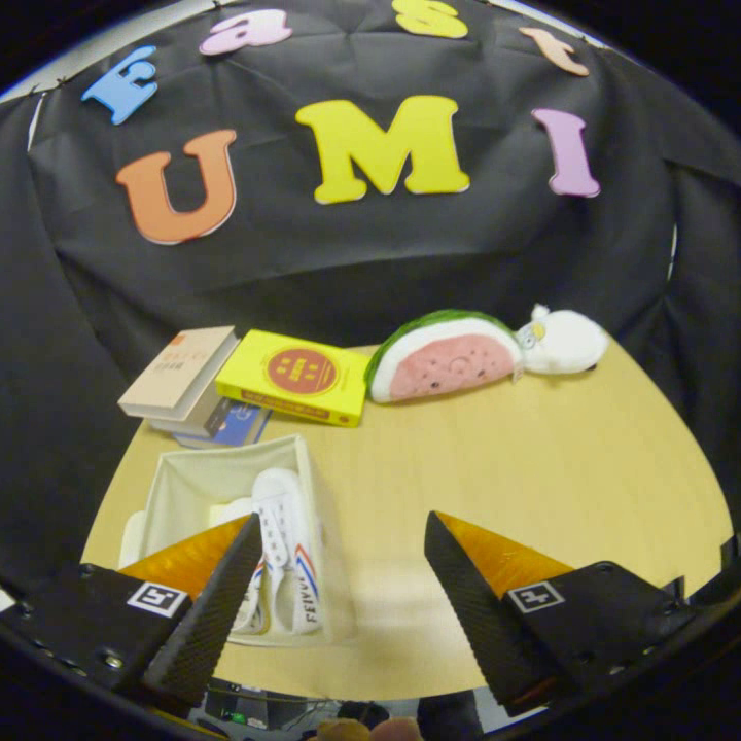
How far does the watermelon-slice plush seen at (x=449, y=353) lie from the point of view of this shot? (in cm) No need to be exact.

54 cm

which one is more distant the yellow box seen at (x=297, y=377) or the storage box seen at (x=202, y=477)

The yellow box

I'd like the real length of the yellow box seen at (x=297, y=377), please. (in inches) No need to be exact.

10 in

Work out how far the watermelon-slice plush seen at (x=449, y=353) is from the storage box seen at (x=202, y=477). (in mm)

437 mm

